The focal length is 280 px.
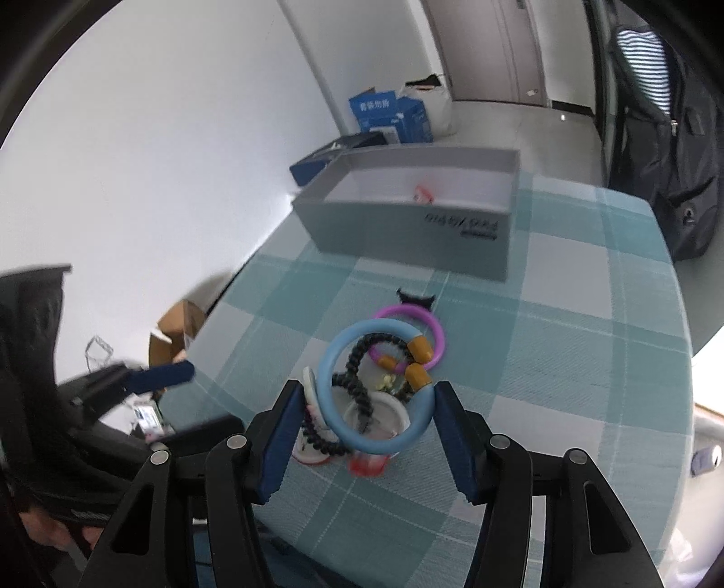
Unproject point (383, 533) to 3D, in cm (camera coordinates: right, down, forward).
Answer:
(0.8, 12.3, 12.1)

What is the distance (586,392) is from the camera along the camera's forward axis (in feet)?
0.41

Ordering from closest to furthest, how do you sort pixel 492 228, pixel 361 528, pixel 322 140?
pixel 361 528
pixel 492 228
pixel 322 140

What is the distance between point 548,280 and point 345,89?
1445 mm

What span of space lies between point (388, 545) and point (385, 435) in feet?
0.22

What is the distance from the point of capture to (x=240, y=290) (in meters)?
0.28

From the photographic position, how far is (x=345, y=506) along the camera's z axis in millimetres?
137

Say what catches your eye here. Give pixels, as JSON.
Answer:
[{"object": "light blue bangle", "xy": [362, 389]}]

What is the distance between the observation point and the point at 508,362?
15.7cm

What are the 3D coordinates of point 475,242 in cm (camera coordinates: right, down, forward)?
(7.0, -4.7, 17.2)

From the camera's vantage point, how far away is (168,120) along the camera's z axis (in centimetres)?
55.4

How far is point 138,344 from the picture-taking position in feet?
2.32

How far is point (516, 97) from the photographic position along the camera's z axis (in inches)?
58.46

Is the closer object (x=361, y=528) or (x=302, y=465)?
(x=361, y=528)

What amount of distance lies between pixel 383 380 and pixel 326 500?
0.279 ft

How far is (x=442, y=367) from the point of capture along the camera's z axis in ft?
0.56

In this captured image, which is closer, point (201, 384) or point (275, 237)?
point (201, 384)

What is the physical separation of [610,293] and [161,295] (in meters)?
1.08
